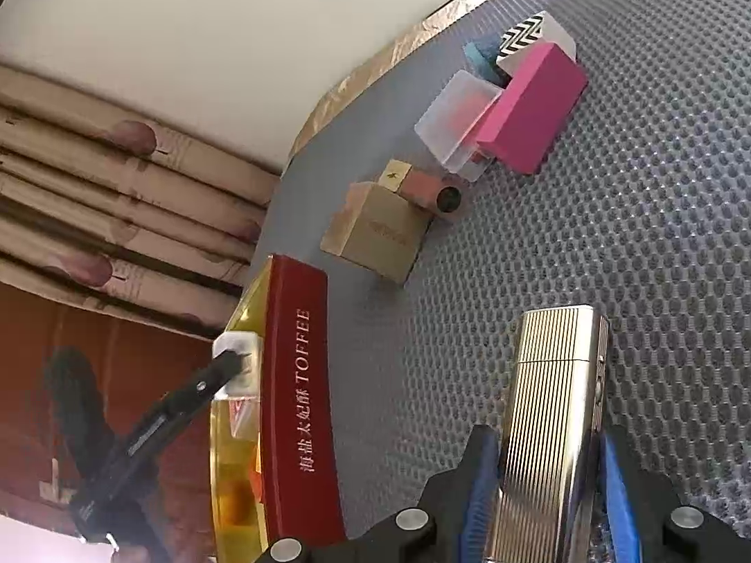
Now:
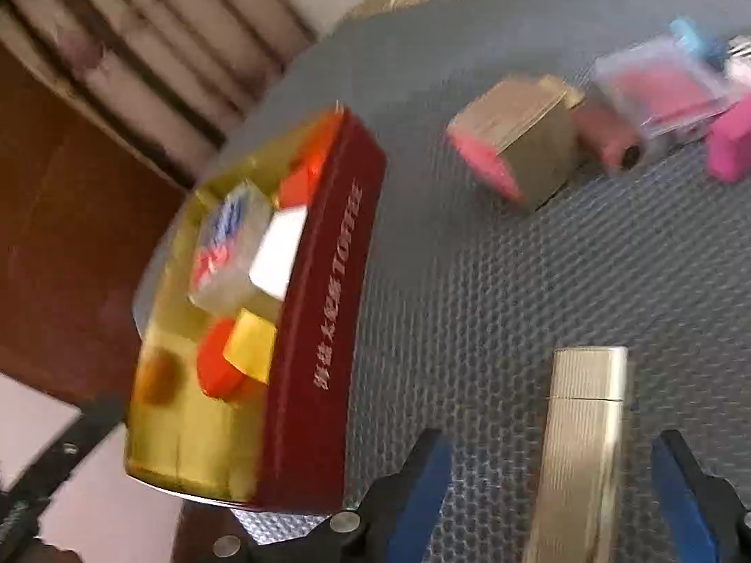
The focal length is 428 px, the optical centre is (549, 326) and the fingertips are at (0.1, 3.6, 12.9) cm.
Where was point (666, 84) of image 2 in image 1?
[462, 114]
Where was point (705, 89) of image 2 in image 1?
[490, 98]
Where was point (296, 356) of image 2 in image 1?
[279, 455]
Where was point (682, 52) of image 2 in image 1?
[477, 70]
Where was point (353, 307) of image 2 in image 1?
[324, 404]
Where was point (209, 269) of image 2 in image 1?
[238, 409]
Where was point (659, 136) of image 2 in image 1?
[468, 164]
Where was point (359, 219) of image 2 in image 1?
[312, 333]
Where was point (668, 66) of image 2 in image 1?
[466, 92]
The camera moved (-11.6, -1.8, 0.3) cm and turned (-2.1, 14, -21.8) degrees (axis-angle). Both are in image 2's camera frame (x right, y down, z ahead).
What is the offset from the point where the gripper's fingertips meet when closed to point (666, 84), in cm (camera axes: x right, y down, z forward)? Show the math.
In image 1: (462, 114)
Lens distortion: too large to triangulate
Depth by eye ≈ 20.3 cm
Right of the camera ≈ 6.5 cm
Down from the camera ≈ -13.4 cm
Offset = (right, down, depth) - fingertips = (6.5, -13.4, 20.3) - (0.1, 3.6, 12.9) = (6.4, -17.0, 7.4) cm
Is that point where the fingertips would close? no
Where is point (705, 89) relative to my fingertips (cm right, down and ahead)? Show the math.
In image 1: (490, 98)
Lens distortion: too large to triangulate
Depth by eye ≈ 19.6 cm
Right of the camera ≈ 8.5 cm
Down from the camera ≈ -13.0 cm
Offset = (right, down, depth) - fingertips = (8.5, -13.0, 19.6) - (0.1, 3.6, 12.9) = (8.4, -16.6, 6.7) cm
Is that point where the fingertips would close? no
